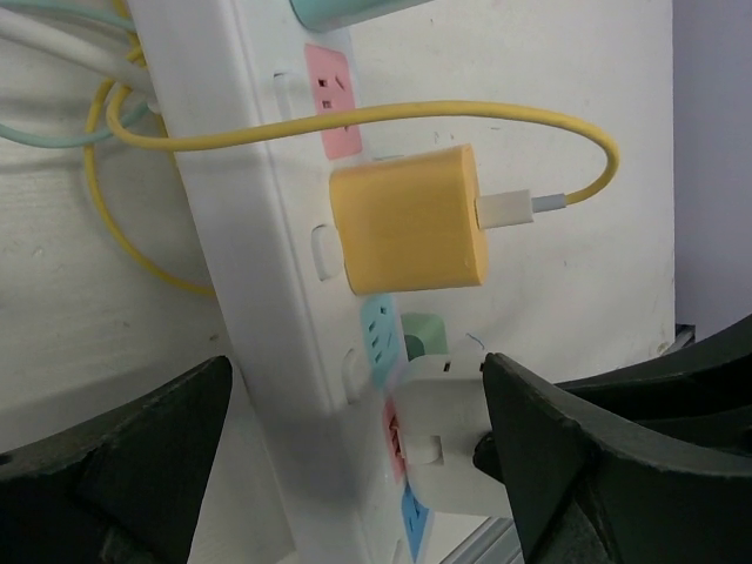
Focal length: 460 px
Q1. Sideways move to line up with the teal plug seen at (333, 20), please. Measure in centimetres.
A1. 0.6 to the left

Q2. gap between jaw tips and the long white plastic power strip, in centimetres? Just the number.
A2. 9.2

Q3. Is the separation between the yellow plug seen at (405, 217) and the tool tip below 8 cm? True or false?
A3. true

Q4. What advance is still needed to bring the fingertips level with the teal plug seen at (333, 20), in centimetres? Just the number.
A4. 6.5

